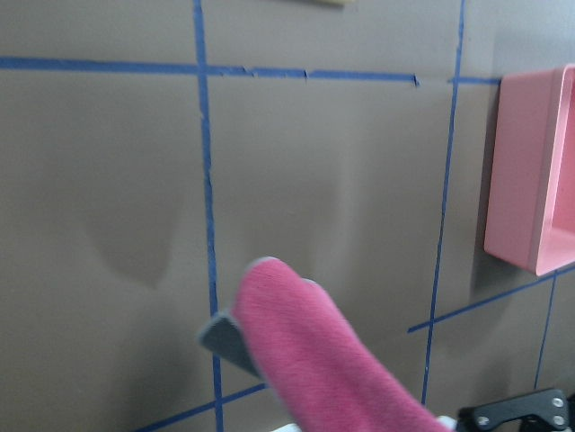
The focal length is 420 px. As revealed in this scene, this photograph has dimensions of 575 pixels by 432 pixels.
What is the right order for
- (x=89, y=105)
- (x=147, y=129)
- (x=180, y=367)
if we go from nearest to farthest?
(x=89, y=105), (x=147, y=129), (x=180, y=367)

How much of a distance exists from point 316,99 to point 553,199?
24.08 inches

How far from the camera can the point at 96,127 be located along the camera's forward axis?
0.387 meters

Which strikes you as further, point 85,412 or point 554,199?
point 554,199

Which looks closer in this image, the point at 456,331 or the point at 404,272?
the point at 404,272

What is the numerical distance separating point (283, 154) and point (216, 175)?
8.7 centimetres

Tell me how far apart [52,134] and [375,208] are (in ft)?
1.334

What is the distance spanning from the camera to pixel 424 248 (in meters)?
0.669

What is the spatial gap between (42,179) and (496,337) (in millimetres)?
846

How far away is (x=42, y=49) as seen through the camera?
352 millimetres

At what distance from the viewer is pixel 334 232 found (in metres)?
0.565

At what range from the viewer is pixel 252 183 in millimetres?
484

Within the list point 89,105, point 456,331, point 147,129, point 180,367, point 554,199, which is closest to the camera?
point 89,105

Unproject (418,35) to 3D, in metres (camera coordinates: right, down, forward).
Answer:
(0.175, -0.246, 0.561)

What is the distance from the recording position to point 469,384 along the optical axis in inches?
32.91

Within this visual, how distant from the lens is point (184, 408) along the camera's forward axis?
50.5cm

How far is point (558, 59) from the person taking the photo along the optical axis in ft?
2.436

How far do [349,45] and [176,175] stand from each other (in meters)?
0.263

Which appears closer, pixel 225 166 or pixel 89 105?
pixel 89 105

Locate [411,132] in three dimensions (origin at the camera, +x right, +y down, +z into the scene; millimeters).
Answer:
(177, -122, 597)

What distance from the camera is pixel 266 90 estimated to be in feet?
1.531

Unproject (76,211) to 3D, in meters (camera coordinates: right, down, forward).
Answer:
(-0.200, -0.007, 0.395)

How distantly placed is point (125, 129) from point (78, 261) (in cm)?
13.6
